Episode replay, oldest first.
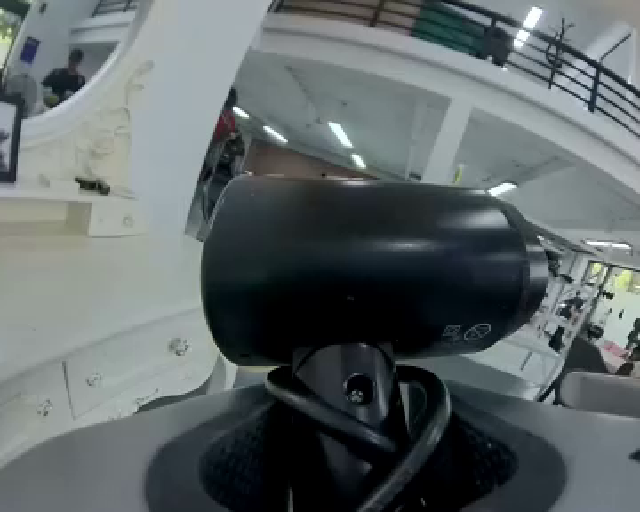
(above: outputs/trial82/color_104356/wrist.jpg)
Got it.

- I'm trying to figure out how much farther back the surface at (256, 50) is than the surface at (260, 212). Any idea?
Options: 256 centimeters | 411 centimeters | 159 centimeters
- 256 centimeters
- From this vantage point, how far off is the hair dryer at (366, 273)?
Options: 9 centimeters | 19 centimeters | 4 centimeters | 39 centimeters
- 9 centimeters
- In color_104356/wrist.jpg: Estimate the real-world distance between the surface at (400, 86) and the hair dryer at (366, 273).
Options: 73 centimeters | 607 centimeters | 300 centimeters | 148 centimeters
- 300 centimeters
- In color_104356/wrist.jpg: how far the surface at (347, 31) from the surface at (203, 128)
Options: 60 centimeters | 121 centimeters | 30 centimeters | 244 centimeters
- 244 centimeters
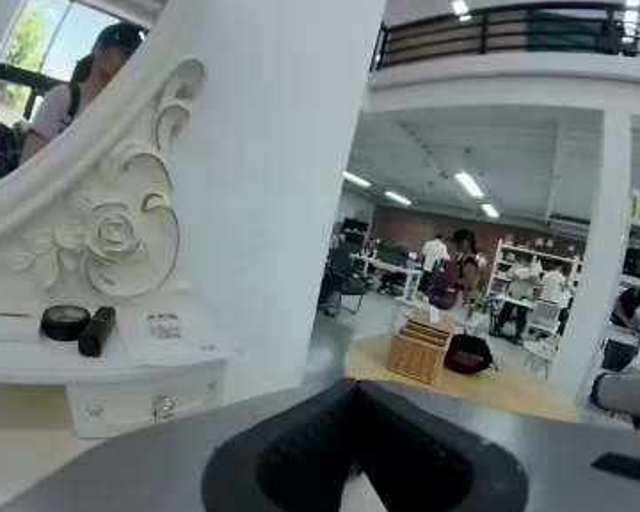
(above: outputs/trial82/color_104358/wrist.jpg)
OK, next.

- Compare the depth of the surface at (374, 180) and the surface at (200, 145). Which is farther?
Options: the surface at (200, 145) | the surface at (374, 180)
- the surface at (374, 180)
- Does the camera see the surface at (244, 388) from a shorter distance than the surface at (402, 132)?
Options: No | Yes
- Yes
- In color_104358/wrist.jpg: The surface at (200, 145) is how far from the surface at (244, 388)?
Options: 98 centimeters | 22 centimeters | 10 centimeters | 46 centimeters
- 46 centimeters
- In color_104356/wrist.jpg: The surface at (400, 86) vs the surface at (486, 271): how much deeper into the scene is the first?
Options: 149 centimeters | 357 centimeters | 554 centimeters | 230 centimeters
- 230 centimeters
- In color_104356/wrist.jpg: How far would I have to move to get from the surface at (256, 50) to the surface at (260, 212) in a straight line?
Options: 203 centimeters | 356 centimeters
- 356 centimeters
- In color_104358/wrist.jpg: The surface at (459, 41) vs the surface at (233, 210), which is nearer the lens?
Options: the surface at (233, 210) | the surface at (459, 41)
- the surface at (233, 210)
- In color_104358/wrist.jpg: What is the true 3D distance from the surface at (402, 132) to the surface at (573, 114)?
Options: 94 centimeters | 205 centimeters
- 205 centimeters
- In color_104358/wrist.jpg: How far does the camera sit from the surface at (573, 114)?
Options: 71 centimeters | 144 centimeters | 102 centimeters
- 144 centimeters
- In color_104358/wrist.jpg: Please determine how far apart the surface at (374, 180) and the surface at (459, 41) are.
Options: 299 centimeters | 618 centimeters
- 299 centimeters
